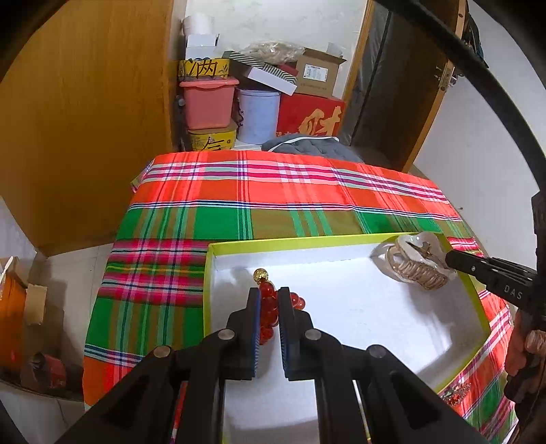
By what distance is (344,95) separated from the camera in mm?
1005

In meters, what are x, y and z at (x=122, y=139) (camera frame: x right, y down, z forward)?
(-0.408, -0.271, 0.423)

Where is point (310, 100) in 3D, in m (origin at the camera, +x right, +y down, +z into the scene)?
(0.193, -0.678, 0.860)

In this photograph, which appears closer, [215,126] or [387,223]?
[387,223]

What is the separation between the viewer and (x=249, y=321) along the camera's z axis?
0.275ft

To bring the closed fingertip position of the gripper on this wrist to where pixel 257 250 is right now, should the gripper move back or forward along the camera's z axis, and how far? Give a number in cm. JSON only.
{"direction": "forward", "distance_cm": 3.0}

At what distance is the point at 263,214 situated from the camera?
219 millimetres

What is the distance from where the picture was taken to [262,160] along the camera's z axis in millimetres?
285

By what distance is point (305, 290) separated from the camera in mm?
166

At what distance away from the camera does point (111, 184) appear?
50.8cm

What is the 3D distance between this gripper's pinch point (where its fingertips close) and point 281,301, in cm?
3.1

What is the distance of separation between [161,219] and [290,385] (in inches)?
7.45

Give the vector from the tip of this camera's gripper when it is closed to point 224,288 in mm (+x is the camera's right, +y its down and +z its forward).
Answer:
(-35, 3, 25)

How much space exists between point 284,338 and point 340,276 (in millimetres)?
121

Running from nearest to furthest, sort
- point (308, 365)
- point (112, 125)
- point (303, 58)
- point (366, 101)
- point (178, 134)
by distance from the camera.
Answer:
1. point (308, 365)
2. point (112, 125)
3. point (178, 134)
4. point (303, 58)
5. point (366, 101)

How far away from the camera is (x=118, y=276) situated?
146mm

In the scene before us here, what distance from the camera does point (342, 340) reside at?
0.465 ft

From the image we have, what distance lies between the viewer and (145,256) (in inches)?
6.46

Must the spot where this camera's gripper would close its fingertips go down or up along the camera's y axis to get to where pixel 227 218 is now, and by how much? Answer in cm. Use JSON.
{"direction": "up", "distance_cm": 5.5}

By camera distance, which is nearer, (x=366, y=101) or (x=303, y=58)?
(x=303, y=58)

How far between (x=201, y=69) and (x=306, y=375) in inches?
33.50

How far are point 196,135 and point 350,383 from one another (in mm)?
854

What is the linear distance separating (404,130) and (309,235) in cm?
195.3

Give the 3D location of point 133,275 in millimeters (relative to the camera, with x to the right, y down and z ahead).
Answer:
(-117, 32, 151)

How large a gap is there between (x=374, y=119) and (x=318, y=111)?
97.6 centimetres

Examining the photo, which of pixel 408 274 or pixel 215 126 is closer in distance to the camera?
pixel 408 274

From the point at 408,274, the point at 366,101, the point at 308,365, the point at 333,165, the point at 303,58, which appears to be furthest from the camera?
the point at 366,101
